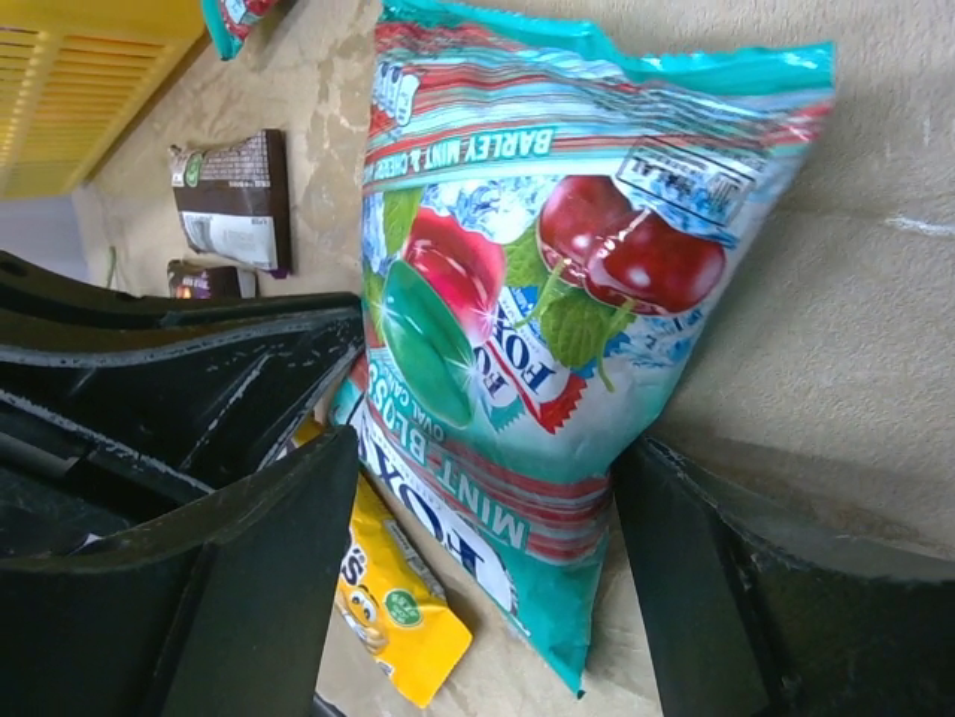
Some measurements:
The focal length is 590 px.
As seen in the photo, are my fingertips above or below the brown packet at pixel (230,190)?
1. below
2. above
1. below
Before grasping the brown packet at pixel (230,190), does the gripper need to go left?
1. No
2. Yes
2. Yes
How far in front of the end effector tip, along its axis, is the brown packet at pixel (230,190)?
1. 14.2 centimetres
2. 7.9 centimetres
1. 14.2 centimetres
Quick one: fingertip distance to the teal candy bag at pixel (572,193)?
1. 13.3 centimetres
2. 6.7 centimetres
2. 6.7 centimetres
